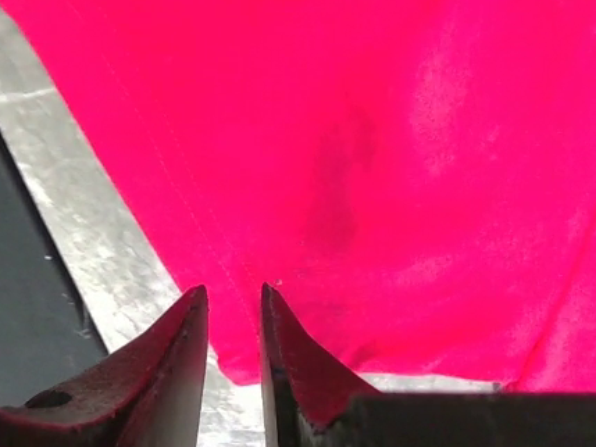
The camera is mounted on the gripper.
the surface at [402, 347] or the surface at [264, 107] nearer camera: The surface at [264, 107].
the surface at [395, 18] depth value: 14.0 cm.
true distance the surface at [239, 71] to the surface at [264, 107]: 1.2 cm.
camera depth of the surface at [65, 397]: 7.2 cm.
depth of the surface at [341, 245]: 17.1 cm.
